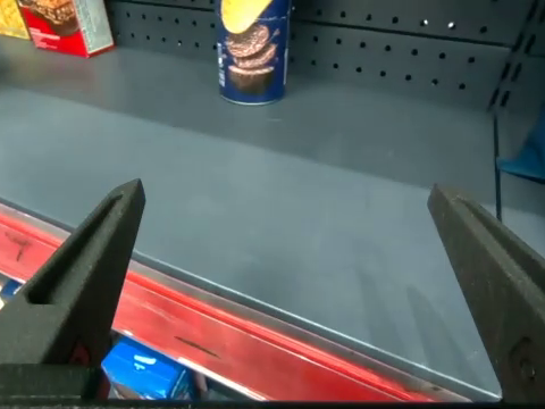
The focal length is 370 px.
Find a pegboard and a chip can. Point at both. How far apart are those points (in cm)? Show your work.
Pegboard: pixel (412, 28), depth ≈ 37.1 cm
Chip can: pixel (254, 51), depth ≈ 34.6 cm
Difference across the image ≈ 16.2 cm
Depth difference = 37.1 - 34.6 = 2.5 cm
Distance = √(difference across the image² + depth difference²) = √(16.2² + 2.5²) = 16.4 cm
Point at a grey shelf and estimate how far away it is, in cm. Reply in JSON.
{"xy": [355, 239], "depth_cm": 23.1}
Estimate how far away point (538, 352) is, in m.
0.07
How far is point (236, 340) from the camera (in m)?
0.21
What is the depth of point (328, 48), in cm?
40.4
